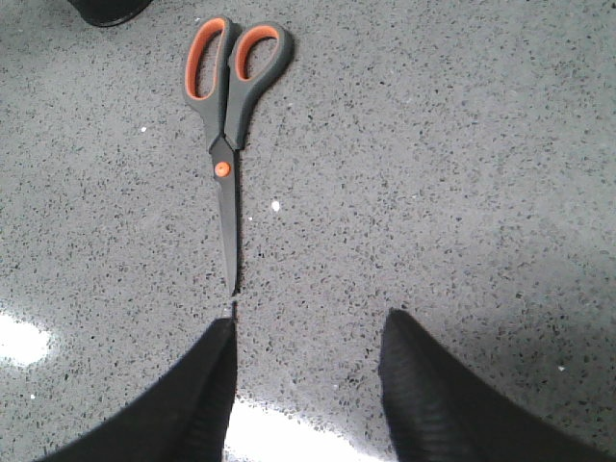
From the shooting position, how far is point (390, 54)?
0.986ft

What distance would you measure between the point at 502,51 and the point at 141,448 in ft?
0.933

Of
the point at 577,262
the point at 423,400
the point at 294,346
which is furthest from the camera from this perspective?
the point at 294,346

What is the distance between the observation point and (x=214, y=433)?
8.8cm

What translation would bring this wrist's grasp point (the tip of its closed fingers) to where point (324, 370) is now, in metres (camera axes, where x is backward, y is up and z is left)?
(-0.130, -0.046, -0.006)

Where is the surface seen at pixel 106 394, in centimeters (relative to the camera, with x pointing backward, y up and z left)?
(-27.9, -10.2, 12.0)

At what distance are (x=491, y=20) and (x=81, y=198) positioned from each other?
0.965 feet

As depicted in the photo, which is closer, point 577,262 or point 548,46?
point 577,262

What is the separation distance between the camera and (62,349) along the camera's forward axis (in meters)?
0.298

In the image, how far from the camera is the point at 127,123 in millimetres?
345

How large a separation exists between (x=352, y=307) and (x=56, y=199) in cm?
23.1

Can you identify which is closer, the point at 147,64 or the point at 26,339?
the point at 26,339

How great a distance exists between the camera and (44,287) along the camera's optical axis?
0.318m

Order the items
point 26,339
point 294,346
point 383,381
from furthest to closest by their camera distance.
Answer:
point 26,339 → point 294,346 → point 383,381

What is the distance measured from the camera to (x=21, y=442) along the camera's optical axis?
0.933ft

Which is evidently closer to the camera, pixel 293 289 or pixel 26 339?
pixel 293 289

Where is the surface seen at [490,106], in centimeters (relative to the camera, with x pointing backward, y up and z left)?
(-26.9, 6.5, -10.1)

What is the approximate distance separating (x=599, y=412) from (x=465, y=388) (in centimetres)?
17.3

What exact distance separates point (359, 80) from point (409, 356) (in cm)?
24.1

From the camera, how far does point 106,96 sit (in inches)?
14.22

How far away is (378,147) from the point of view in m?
0.281

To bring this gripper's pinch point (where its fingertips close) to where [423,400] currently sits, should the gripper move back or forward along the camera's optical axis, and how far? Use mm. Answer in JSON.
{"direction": "back", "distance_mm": 35}

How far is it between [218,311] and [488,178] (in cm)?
16.9

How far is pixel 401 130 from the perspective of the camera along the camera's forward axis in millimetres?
281

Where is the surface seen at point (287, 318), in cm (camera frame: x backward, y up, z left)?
(-26.3, -5.4, 1.4)

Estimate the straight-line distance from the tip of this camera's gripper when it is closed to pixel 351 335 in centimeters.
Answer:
13.7

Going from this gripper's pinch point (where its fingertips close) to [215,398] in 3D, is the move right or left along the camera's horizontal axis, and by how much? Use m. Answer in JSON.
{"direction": "left", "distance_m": 0.019}
